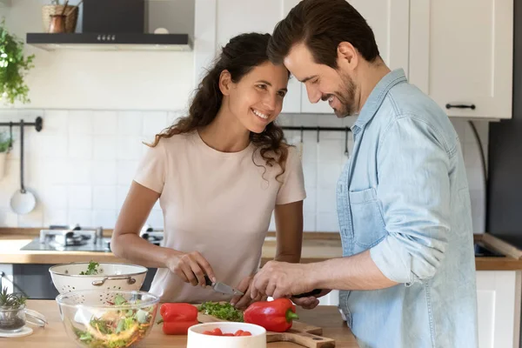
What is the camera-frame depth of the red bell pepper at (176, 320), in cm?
169.1
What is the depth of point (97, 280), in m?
1.74
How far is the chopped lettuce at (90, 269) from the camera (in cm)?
186.0
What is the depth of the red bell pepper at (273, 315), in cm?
171.7
